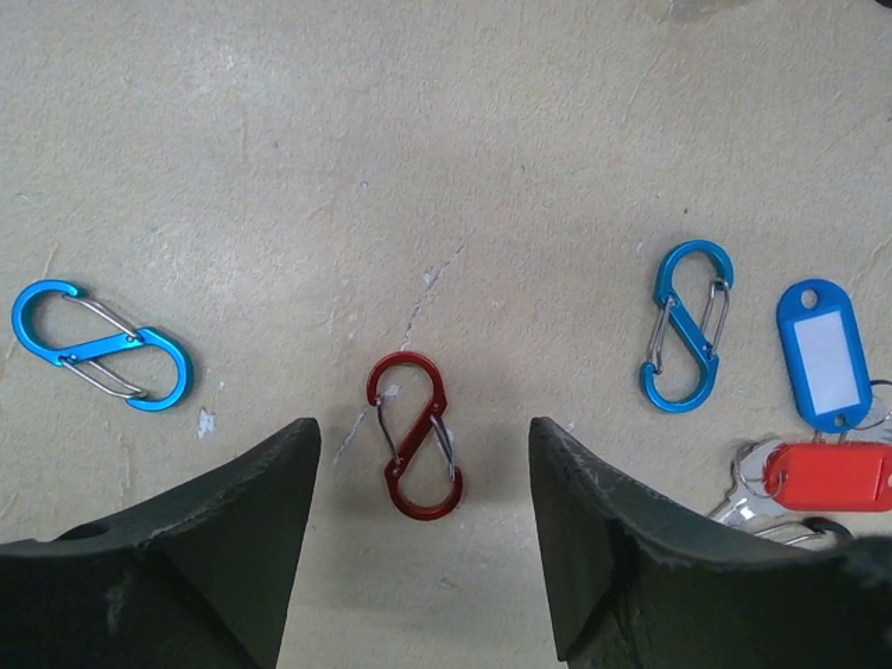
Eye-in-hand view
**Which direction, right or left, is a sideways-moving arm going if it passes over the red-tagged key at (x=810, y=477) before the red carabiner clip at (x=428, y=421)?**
left

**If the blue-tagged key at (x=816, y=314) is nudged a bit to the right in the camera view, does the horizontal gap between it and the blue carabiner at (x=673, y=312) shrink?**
no

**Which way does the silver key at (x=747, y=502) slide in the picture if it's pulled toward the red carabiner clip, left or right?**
left

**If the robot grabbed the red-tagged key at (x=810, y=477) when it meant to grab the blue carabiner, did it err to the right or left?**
right

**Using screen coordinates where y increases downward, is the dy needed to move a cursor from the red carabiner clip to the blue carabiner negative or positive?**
negative

